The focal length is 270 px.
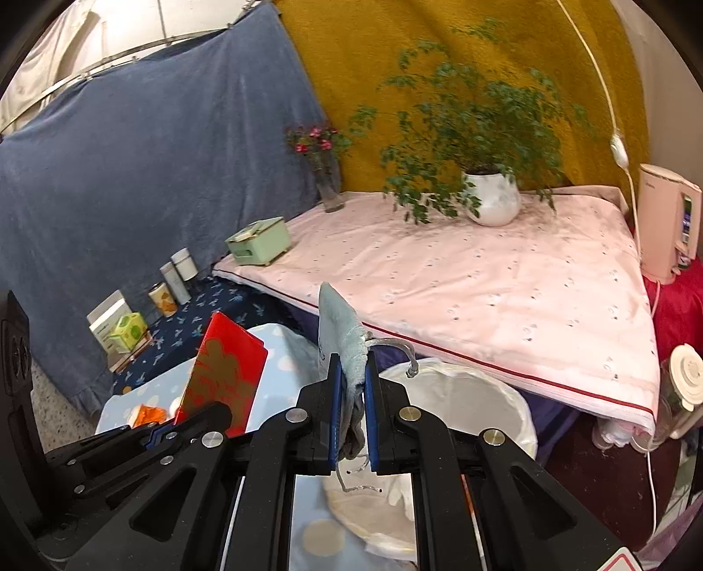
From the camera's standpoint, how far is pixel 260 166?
43.11 inches

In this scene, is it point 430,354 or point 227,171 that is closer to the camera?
point 430,354

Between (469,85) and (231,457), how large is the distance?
0.728 m

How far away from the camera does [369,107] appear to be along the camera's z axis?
0.549 meters

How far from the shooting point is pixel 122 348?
0.715 metres

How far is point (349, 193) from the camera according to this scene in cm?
129.9

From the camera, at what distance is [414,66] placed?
62.6 centimetres

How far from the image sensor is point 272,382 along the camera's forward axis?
0.448 meters

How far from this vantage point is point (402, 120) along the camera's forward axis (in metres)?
0.639

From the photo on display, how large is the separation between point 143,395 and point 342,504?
1.961 ft

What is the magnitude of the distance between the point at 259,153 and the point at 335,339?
1.215 metres

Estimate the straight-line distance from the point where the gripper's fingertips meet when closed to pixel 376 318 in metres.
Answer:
0.329

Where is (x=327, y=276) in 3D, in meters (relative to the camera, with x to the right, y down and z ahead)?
(-0.059, -0.044, 0.630)

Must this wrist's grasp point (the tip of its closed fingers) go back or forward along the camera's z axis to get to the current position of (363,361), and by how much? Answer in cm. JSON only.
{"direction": "back", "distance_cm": 2.0}

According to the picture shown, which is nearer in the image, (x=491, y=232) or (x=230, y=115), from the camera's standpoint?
(x=491, y=232)

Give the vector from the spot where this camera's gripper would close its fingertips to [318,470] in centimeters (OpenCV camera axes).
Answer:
(-1.1, 1.3, -6.4)

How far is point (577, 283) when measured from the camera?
1.168ft

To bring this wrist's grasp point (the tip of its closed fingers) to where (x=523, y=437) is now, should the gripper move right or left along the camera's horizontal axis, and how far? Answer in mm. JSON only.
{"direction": "right", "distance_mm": 181}

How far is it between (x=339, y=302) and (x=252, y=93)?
128.4 cm

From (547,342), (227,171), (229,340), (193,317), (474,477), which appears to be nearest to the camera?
(474,477)

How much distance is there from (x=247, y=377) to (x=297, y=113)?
4.020ft

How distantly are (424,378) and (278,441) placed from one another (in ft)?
1.075

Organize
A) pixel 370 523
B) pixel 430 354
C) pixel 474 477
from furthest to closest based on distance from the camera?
pixel 430 354 > pixel 370 523 > pixel 474 477

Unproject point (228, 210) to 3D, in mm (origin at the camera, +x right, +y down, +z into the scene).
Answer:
(-555, -380, 1081)

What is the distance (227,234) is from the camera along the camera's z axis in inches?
43.85

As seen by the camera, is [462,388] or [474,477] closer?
[474,477]

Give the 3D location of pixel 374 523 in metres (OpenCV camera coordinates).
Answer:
(0.022, 0.244, 0.215)
